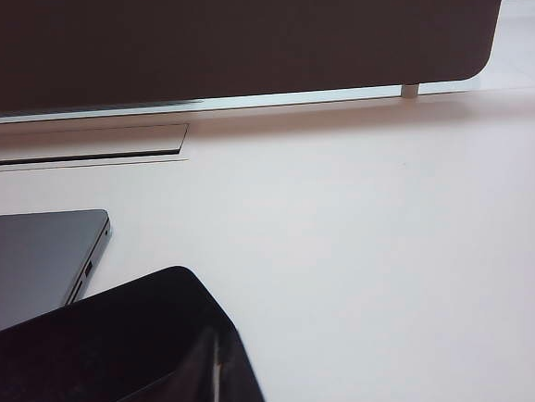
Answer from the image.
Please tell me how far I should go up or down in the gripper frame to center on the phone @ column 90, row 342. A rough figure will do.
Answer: Down: 0.13 m.
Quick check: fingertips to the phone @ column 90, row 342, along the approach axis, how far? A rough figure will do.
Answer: 0.10 m.
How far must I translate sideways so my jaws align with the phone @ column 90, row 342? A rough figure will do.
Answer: Left: 0.09 m.
